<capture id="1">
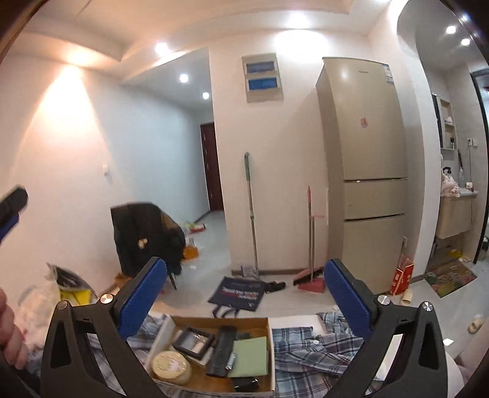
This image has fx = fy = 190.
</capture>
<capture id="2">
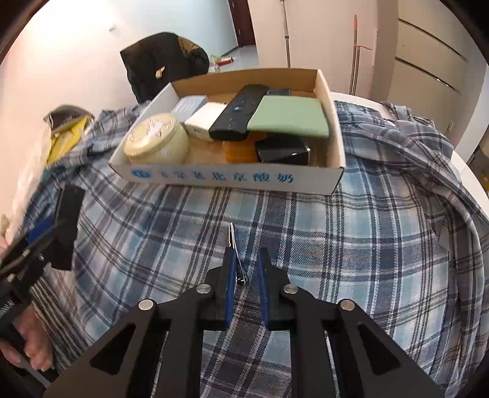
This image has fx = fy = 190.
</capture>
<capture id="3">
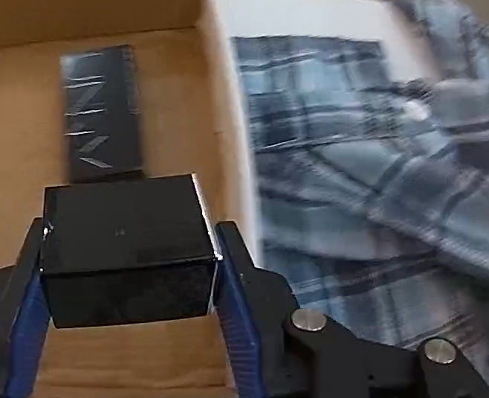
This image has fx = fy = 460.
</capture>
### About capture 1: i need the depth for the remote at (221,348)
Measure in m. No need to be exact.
Close to 0.3 m.

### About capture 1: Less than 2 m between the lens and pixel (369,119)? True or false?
true

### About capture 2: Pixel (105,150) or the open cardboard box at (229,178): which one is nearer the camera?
Closer: the open cardboard box at (229,178)

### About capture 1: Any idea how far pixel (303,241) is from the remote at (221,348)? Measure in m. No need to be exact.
Best guess: 1.5 m.

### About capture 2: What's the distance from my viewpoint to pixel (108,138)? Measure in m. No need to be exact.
About 0.3 m.

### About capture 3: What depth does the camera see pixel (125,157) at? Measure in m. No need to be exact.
Somewhere near 0.2 m.

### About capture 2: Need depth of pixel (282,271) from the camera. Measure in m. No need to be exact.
0.1 m, roughly.

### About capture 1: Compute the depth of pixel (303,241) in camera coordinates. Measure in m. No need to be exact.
Approximately 1.6 m.

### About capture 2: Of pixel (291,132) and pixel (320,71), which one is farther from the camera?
Pixel (320,71) is the more distant one.

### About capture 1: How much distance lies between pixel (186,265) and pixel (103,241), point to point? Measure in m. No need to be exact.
approx 1.0 m

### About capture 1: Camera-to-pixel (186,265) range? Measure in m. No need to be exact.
Around 2.1 m.

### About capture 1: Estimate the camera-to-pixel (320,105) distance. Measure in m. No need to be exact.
Estimated at 1.3 m.

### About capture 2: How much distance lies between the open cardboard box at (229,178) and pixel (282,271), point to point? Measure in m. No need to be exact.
Around 0.1 m, point to point.

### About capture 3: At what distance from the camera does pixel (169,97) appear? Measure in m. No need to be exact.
Estimated at 0.2 m.

